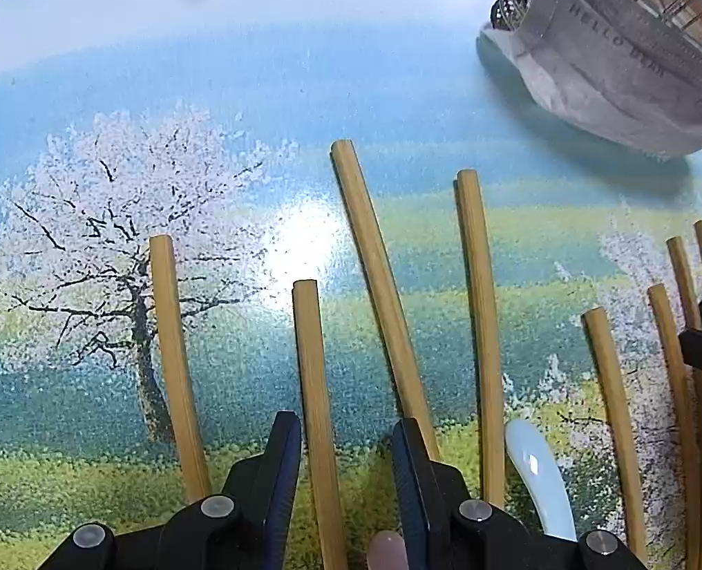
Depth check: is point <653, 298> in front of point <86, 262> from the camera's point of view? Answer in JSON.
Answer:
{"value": false}
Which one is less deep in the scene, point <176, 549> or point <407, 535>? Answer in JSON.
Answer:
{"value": "point <176, 549>"}
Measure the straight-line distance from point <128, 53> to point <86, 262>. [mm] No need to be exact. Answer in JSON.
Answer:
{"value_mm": 94}
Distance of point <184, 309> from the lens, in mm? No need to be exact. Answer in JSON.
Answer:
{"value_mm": 127}
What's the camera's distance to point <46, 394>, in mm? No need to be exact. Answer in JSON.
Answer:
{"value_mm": 110}
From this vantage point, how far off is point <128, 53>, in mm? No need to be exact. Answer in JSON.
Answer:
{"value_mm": 144}
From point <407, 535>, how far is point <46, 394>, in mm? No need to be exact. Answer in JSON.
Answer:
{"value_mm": 118}
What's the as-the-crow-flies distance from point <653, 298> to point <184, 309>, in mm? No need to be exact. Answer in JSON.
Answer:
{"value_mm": 198}
